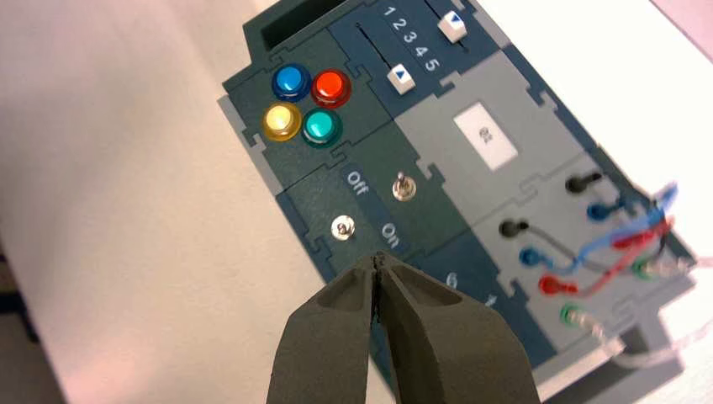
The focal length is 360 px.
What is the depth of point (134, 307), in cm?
37.4
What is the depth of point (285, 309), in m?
0.353
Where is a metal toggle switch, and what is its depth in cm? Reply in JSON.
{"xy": [404, 188], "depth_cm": 26.8}
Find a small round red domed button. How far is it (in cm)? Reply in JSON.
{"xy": [328, 84], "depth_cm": 28.2}
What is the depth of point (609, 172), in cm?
25.1
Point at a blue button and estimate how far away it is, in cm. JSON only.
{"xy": [289, 82], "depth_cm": 28.7}
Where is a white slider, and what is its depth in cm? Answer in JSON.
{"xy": [401, 80], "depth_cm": 26.8}
